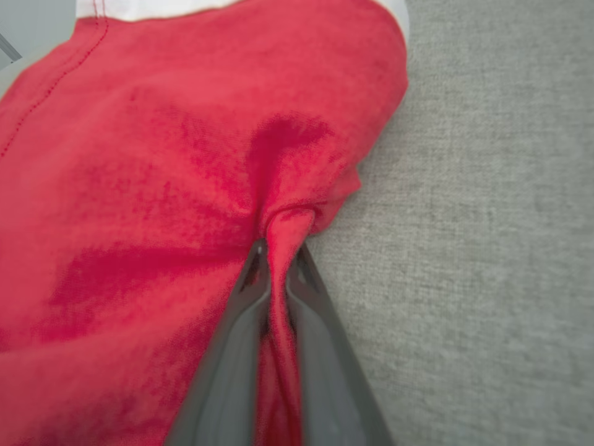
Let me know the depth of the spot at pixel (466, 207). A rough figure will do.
9 cm.
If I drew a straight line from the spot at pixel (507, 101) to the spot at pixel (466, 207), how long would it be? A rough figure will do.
5 cm.
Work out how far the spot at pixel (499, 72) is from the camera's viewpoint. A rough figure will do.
12 cm.
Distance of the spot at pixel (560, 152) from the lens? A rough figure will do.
10 cm.
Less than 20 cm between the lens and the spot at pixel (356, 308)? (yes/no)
Yes.
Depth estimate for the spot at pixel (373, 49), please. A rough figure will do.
9 cm.
